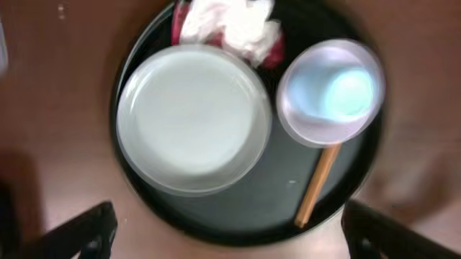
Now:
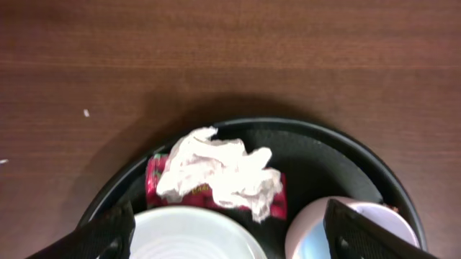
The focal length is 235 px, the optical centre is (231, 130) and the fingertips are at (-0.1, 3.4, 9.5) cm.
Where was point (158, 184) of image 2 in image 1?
[182, 27]
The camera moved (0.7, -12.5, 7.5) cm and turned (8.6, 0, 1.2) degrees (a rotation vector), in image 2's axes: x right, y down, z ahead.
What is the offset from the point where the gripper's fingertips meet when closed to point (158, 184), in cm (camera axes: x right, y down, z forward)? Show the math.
Same point in image 1: (182, 27)
Lens distortion: small
Without the rotation = (182, 27) rotated by (-8.6, 0, -1.2) degrees = (183, 68)
Parallax in y = 68 - 184 = -116 px
Pixels from centre = 68 - 130 = -62 px
Depth = (focal length · move down - pixels from centre · move ahead) / parallax = (235 · (-12.5) - (-62) · 7.5) / (-116) = (-2937.5 - (-465)) / (-116) = -2472.5 / (-116) = 21.3 cm
Right of the camera = (x - centre x) · depth / focal length = (158 - 231) · 21.3 / 235 = -6.6 cm
Down from the camera = (y - centre y) · depth / focal length = (184 - 130) · 21.3 / 235 = 4.9 cm
Offset = (right, down, depth) - fingertips = (-6.6, 4.9, 21.3) - (-0.1, 3.4, 9.5) = (-6.5, 1.5, 11.8) cm
Between the fingers? no
